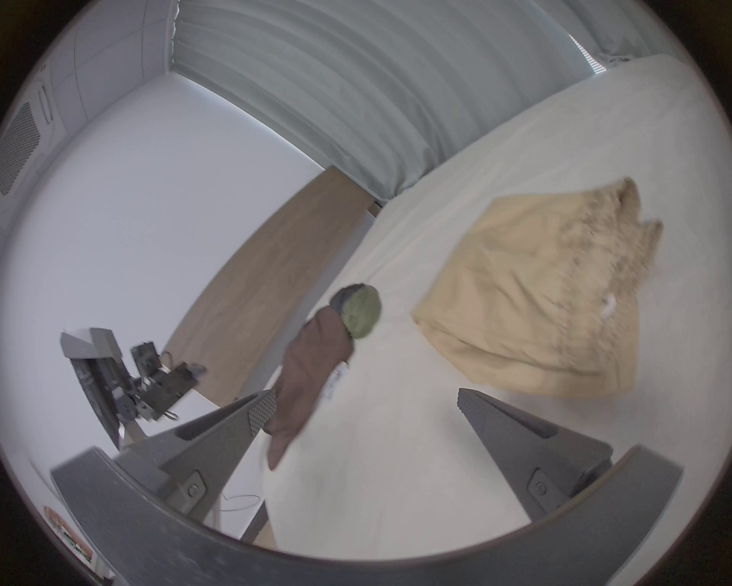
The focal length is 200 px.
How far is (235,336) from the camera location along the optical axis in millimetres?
779

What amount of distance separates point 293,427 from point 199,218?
108.9cm

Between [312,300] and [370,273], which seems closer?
[370,273]

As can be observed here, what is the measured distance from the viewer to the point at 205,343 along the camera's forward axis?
711 mm

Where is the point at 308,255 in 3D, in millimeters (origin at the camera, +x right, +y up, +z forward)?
(-301, 206, 1020)

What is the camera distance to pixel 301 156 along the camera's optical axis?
1167 millimetres

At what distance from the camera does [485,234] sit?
0.245m

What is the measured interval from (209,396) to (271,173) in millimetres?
1266

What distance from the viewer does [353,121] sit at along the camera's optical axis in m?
0.908

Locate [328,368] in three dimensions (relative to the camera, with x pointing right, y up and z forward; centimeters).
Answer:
(-7.9, -16.1, 40.6)

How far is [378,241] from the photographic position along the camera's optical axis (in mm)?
815

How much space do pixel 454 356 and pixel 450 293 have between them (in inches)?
2.84

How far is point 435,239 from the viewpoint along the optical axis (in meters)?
0.434

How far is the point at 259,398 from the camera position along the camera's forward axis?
0.257 ft

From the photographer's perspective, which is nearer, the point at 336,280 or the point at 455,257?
the point at 455,257

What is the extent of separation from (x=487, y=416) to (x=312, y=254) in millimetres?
1053

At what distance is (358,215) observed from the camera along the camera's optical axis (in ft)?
3.985

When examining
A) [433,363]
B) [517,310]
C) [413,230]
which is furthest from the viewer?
[413,230]

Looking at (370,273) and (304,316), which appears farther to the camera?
(304,316)

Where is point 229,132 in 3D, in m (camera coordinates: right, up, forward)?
(-0.910, 1.083, 0.928)

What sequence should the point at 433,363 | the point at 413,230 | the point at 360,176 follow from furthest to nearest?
the point at 360,176 > the point at 413,230 > the point at 433,363

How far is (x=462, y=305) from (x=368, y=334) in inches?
10.10

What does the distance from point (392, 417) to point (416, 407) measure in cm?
3.9
